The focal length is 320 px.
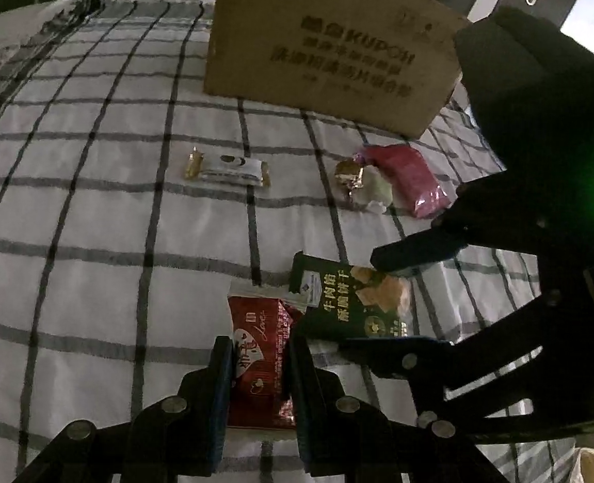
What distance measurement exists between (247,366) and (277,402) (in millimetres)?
17

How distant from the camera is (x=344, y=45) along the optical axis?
0.223 m

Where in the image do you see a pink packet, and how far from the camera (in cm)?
(411, 177), 24.8 cm

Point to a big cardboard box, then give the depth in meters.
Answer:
(331, 53), 0.230 meters

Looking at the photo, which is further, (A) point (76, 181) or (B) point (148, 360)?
(A) point (76, 181)

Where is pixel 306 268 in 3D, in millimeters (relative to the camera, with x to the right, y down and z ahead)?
(5, 15, 171)

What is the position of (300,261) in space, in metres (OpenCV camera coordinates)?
(0.002, 0.011, 0.175)

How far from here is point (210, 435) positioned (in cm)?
6.5

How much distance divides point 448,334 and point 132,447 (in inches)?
7.47

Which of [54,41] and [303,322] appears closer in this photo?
[303,322]

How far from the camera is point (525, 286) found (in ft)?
0.832

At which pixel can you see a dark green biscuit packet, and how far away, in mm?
[347,301], 167 mm

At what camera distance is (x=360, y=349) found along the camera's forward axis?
0.450 ft

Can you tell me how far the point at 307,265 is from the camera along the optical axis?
0.173 metres

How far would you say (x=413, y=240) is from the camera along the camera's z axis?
6.40 inches

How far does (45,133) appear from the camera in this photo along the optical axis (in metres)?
0.182

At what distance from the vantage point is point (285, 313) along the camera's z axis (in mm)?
125

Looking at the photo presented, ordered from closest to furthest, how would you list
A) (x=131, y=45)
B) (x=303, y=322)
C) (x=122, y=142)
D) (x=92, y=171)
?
(x=303, y=322) < (x=92, y=171) < (x=122, y=142) < (x=131, y=45)

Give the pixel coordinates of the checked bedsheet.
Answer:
(58, 224)

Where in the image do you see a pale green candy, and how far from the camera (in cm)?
[378, 190], 23.3 cm

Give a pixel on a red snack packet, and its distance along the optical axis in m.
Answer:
(259,327), 0.117 m

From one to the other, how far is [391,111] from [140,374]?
29.9cm

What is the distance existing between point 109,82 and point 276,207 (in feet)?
0.688
